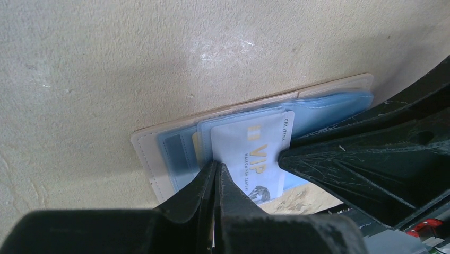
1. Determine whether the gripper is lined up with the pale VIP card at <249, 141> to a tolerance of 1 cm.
no
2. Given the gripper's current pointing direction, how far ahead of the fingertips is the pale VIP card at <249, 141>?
about 13 mm
